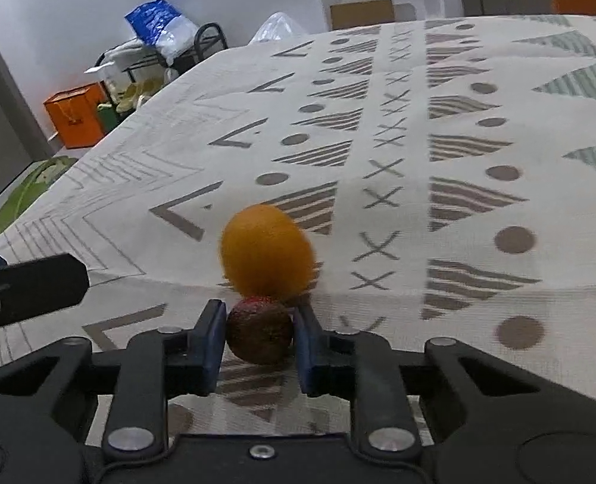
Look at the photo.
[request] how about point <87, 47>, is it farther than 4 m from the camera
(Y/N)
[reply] N
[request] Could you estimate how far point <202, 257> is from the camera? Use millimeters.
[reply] ~225 mm
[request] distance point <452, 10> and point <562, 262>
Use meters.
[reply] ~1.537 m
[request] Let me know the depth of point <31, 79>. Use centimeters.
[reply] ~218.6 cm
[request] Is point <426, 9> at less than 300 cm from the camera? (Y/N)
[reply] Y
